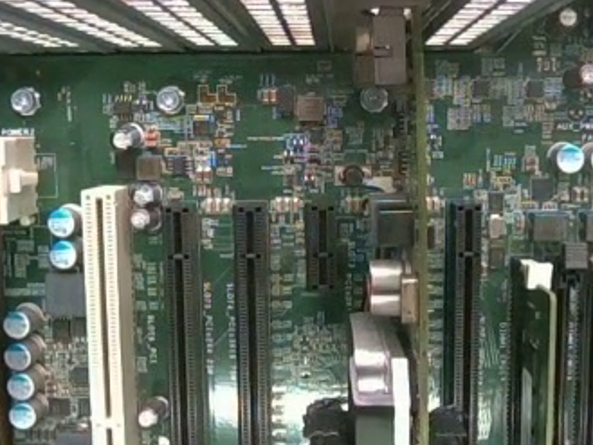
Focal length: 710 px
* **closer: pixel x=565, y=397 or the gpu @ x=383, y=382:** the gpu @ x=383, y=382
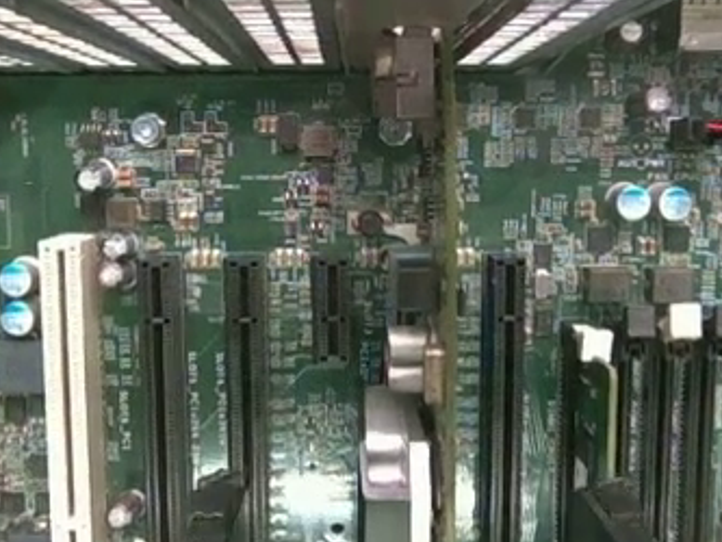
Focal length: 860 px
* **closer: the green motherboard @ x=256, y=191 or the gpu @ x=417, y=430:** the gpu
